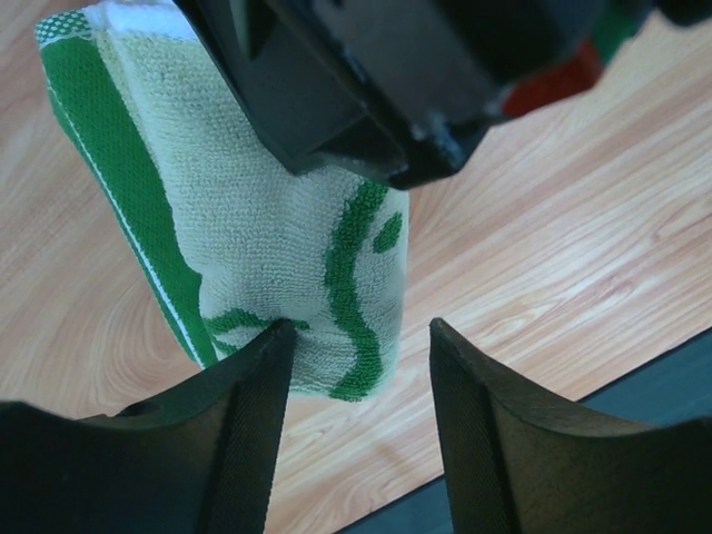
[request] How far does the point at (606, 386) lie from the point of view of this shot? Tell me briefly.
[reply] Estimated at 23.3 cm.
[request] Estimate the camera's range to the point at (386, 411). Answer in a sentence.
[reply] It's about 22.2 cm away.
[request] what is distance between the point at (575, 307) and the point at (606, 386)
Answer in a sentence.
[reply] I get 6.5 cm.
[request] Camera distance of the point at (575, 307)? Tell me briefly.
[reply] Estimated at 20.1 cm.
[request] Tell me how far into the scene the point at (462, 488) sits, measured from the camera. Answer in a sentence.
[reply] The depth is 10.2 cm.
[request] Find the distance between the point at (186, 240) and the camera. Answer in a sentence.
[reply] It's roughly 12.0 cm from the lens.
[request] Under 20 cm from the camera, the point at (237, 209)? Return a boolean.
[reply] true
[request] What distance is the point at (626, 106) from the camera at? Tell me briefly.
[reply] 15.4 cm from the camera.
